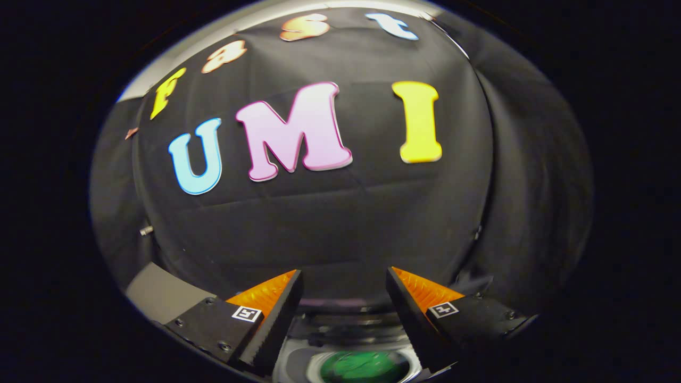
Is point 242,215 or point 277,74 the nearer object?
point 277,74

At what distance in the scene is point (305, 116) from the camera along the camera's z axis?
479mm

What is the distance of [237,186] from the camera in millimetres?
539

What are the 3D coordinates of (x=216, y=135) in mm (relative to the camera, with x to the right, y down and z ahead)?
(-480, -252, 464)

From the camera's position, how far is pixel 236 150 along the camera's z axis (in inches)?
19.48

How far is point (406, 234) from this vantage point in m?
0.642

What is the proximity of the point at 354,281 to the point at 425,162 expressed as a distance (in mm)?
670

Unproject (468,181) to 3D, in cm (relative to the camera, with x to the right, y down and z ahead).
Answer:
(52.5, -6.1, 58.8)

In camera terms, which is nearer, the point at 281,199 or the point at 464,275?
the point at 281,199

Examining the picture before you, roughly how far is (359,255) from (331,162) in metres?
0.432

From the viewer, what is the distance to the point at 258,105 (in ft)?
1.470

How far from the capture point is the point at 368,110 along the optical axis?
484mm

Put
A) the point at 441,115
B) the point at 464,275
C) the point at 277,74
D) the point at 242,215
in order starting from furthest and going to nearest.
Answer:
the point at 464,275
the point at 242,215
the point at 441,115
the point at 277,74

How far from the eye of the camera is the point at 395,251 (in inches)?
26.23

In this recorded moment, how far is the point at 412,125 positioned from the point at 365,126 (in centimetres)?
16.3

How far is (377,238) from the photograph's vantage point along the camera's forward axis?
638 mm

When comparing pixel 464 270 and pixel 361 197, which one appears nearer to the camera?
pixel 361 197

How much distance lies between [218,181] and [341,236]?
542 millimetres

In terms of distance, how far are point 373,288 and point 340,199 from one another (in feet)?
1.870

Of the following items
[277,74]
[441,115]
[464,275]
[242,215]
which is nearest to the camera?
[277,74]

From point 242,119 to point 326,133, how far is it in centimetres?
31.4

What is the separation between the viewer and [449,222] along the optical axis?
0.643 metres

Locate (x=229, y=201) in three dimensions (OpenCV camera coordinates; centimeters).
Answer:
(-45.0, 3.4, 55.5)
